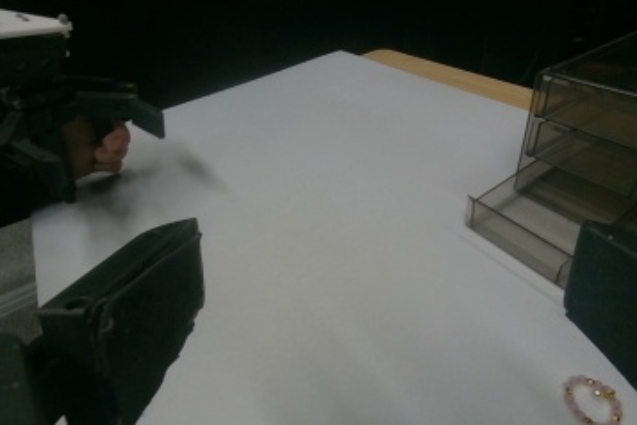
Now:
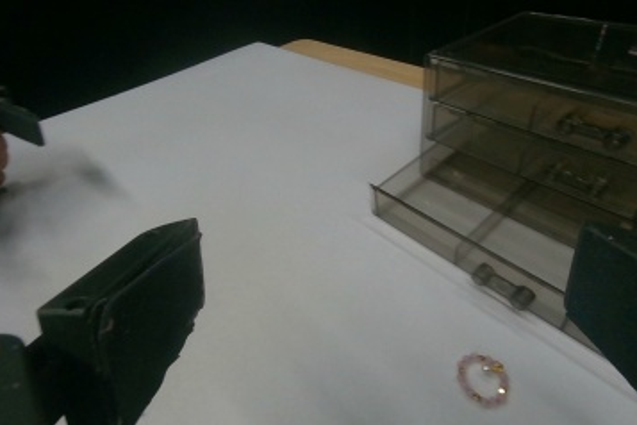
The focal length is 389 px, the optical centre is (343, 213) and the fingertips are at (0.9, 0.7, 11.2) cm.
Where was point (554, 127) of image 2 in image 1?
out of view
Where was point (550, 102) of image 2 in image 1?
out of view
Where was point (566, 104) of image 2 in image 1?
out of view
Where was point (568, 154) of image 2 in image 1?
out of view
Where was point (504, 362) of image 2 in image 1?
[616, 388]
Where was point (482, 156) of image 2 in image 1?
[588, 176]
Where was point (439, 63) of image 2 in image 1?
[552, 80]
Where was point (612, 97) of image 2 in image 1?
out of view
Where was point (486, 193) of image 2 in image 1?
[587, 214]
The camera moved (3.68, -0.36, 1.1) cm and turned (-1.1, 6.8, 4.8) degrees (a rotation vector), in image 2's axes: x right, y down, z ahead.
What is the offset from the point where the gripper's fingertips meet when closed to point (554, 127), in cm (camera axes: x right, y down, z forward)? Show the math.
In image 1: out of view, so can't triangulate
Depth by eye: about 23.1 cm
Right of the camera = (x - centre x) * depth / focal length = (554 - 343) * 23.1 / 389 = 12.5 cm
Down from the camera = (y - centre y) * depth / focal length = (127 - 213) * 23.1 / 389 = -5.1 cm
Offset = (right, down, depth) - fingertips = (12.5, -5.1, 23.1) - (0.9, 0.7, 11.2) = (11.6, -5.8, 11.9) cm
Between the fingers? no
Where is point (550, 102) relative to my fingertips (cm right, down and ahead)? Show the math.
In image 1: out of view, so can't triangulate
Depth by eye: about 22.6 cm
Right of the camera = (x - centre x) * depth / focal length = (550 - 343) * 22.6 / 389 = 12.0 cm
Down from the camera = (y - centre y) * depth / focal length = (102 - 213) * 22.6 / 389 = -6.4 cm
Offset = (right, down, depth) - fingertips = (12.0, -6.4, 22.6) - (0.9, 0.7, 11.2) = (11.1, -7.1, 11.4) cm
Between the fingers? no
